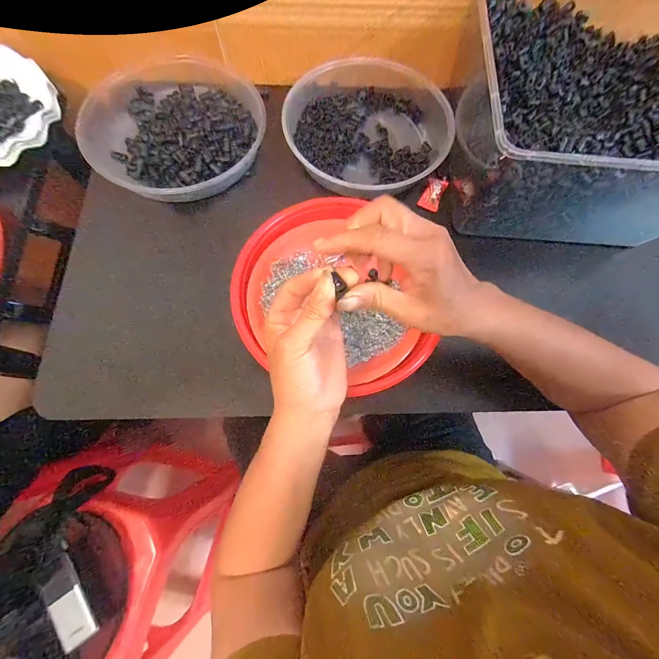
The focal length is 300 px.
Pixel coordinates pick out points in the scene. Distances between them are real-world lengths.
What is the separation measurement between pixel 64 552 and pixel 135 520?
0.10 meters

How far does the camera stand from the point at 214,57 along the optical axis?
1.427ft

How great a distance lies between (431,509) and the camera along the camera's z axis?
27.9 cm

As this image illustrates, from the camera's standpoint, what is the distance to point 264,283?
34.2 centimetres

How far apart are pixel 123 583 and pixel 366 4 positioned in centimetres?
98.0

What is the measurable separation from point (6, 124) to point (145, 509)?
2.084 ft

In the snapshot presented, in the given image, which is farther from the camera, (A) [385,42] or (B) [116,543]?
(B) [116,543]

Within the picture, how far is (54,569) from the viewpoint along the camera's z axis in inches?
18.98

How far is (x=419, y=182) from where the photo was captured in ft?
1.32

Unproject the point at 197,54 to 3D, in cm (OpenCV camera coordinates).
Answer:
(-19.0, -39.7, 43.2)

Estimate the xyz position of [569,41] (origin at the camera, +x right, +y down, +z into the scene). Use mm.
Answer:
(306, -367, 382)

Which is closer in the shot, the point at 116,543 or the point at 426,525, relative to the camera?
the point at 426,525

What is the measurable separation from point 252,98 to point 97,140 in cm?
21.0

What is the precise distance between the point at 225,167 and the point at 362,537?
451mm

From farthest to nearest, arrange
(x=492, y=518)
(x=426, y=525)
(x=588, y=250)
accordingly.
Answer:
(x=588, y=250) > (x=426, y=525) > (x=492, y=518)

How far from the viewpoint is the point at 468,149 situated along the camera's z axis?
38.5cm

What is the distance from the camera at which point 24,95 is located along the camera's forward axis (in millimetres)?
412

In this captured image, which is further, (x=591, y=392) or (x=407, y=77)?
(x=407, y=77)

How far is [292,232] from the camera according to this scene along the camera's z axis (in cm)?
35.3

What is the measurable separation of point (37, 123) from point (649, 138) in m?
0.77

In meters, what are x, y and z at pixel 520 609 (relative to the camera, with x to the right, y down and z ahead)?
(0.125, 0.184, 0.196)

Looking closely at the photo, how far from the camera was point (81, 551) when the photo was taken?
510 mm

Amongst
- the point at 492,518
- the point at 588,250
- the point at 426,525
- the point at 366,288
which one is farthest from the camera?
the point at 588,250
